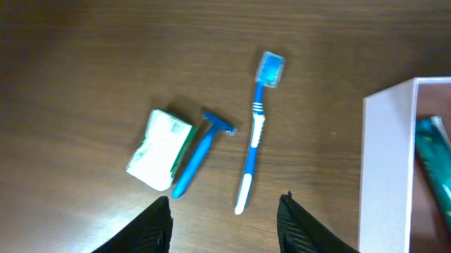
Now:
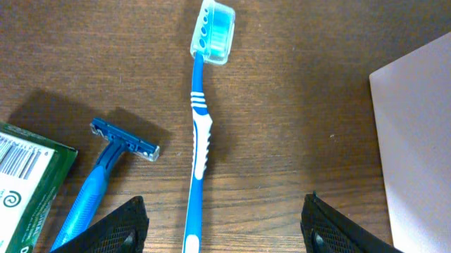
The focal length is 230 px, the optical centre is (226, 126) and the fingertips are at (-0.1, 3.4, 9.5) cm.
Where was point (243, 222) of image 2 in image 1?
[276, 173]
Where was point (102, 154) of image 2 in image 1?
[209, 129]
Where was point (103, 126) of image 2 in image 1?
[209, 116]
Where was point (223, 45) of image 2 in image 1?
[274, 77]
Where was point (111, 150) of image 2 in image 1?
[213, 128]
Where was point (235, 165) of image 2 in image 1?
[275, 143]
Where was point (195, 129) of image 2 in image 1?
[253, 122]
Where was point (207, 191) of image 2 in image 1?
[258, 154]
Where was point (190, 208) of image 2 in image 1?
[248, 161]
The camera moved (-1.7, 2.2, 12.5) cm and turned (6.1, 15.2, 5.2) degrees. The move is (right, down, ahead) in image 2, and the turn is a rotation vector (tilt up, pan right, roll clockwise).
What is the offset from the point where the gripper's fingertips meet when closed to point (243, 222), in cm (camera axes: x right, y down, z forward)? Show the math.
In image 1: (276, 173)
Lens distortion: small
Corrected for the turn = (276, 173) rotated by (-6.1, -15.2, -5.2) degrees = (220, 196)
Shift in y = 196 - 222 = -26 px
Pixels from centre = 196 - 126 = 70 px
Depth = (focal length * move down - pixels from centre * move ahead) / shift = (230 * 2.2 - 70 * 12.5) / (-26) = (506 - 875) / (-26) = -369 / (-26) = 14.2 cm
Right of the camera = (x - centre x) * depth / focal length = (243 - 226) * 14.2 / 230 = 1.0 cm
Down from the camera = (y - centre y) * depth / focal length = (222 - 126) * 14.2 / 230 = 5.9 cm
Offset = (right, down, depth) - fingertips = (1.0, 5.9, 14.2) - (-0.1, 3.4, 9.5) = (1.1, 2.5, 4.7) cm
Between the fingers? no
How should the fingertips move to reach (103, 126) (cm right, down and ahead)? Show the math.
In image 1: (209, 116)
Lens distortion: too large to triangulate
Depth: about 13.1 cm
Right of the camera = (x - centre x) * depth / focal length = (103 - 226) * 13.1 / 230 = -7.0 cm
Down from the camera = (y - centre y) * depth / focal length = (126 - 126) * 13.1 / 230 = 0.0 cm
Offset = (right, down, depth) - fingertips = (-7.0, 0.0, 13.1) - (-0.1, 3.4, 9.5) = (-6.9, -3.4, 3.6) cm
Between the fingers? no
